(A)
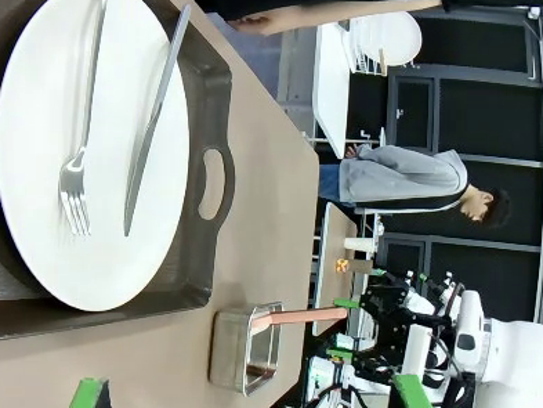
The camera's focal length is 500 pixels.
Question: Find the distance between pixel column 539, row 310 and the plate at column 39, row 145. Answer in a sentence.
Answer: Measured point to point, pixel column 539, row 310 and the plate at column 39, row 145 are 4.41m apart.

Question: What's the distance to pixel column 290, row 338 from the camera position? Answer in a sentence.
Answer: The z-distance from the camera to pixel column 290, row 338 is 1.11m.

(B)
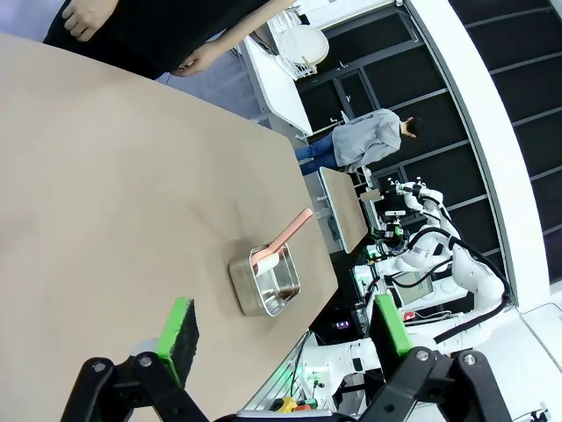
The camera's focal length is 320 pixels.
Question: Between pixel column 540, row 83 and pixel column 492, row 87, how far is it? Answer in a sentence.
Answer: The estimated distance from pixel column 540, row 83 to pixel column 492, row 87 is 0.79m.

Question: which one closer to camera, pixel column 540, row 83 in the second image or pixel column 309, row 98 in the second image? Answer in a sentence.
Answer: Pixel column 540, row 83 in the second image and pixel column 309, row 98 in the second image differ in depth, and the closer of them is pixel column 540, row 83 in the second image.

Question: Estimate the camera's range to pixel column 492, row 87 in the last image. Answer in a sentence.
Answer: From the lens, pixel column 492, row 87 in the last image is about 3.17m away.

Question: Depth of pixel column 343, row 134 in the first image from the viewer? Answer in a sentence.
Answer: Measured from the camera, pixel column 343, row 134 in the first image is 1.80m away.

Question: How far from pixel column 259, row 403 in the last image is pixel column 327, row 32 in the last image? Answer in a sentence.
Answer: The Euclidean distance from pixel column 327, row 32 in the last image to pixel column 259, row 403 in the last image measures 4.91m.

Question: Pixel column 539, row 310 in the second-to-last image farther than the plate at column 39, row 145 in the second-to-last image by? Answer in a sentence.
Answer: The range offset of pixel column 539, row 310 in the second-to-last image beyond the plate at column 39, row 145 in the second-to-last image is 3.54m.

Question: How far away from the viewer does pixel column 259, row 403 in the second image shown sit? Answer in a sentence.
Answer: The estimated depth of pixel column 259, row 403 in the second image shown from the camera is 0.73m.

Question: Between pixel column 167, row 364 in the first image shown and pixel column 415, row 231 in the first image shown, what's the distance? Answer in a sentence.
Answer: Pixel column 415, row 231 in the first image shown lies at a distance from pixel column 167, row 364 in the first image shown of about 4.06m.

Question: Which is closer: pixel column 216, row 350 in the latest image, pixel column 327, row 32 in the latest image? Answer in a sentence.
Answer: Looking at pixel column 216, row 350 in the latest image and pixel column 327, row 32 in the latest image, what sits nearer the lens is pixel column 216, row 350 in the latest image.

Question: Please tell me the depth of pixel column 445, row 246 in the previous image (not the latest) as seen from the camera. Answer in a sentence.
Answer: The depth of pixel column 445, row 246 in the previous image (not the latest) is 4.26m.

